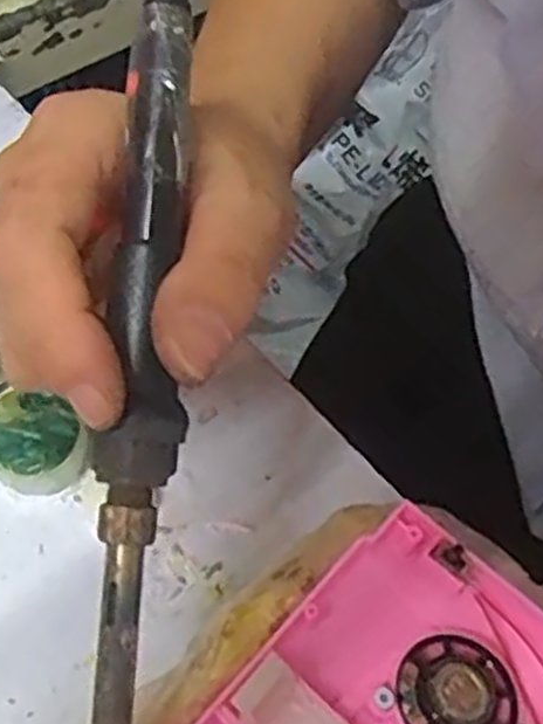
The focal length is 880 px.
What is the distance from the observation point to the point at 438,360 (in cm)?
38.3

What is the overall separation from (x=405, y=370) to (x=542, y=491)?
7.8 cm

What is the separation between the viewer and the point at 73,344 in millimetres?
180

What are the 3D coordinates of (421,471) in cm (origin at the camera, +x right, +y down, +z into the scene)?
(6.0, 4.3, 37.5)

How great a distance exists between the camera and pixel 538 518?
33.4 centimetres

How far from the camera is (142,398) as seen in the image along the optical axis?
19.2 centimetres

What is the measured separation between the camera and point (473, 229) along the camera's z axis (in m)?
0.28

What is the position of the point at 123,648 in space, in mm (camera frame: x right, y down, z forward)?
(-32, 60, 192)

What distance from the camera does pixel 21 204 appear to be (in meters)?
0.18

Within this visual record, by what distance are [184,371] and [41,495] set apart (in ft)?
0.41

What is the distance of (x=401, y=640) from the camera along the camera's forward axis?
243mm

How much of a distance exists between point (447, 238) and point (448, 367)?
0.183 ft

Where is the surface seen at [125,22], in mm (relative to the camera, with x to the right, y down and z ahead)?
(-78, -183, 449)

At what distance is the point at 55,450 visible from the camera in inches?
10.96

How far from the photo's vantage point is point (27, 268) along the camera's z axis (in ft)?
0.59
